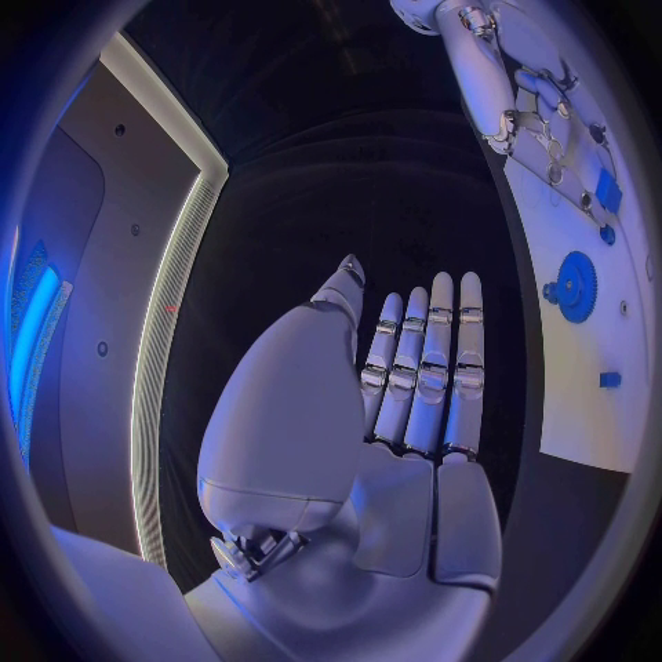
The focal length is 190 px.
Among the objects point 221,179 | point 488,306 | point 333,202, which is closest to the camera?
point 488,306

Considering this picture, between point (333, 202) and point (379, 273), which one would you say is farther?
point (333, 202)

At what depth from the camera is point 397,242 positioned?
0.580 meters

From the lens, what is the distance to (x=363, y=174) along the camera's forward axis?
0.698 m

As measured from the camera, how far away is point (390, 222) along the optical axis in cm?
60.4

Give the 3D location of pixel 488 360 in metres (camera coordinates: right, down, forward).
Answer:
(0.424, 0.065, 0.412)

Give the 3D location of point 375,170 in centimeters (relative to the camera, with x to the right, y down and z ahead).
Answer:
(17.7, -54.6, 68.1)

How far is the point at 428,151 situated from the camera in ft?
2.009

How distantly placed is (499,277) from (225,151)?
6.759ft

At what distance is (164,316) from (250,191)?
88.6 centimetres

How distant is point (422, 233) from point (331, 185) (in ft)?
1.457

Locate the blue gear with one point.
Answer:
[577, 286]

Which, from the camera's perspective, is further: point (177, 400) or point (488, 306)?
point (177, 400)

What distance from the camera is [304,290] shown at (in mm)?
672

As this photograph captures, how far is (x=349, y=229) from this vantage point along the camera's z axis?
65.8 centimetres

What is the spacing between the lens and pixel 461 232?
19.94 inches

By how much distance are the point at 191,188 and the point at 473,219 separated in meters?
1.820

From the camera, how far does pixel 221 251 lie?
977 millimetres
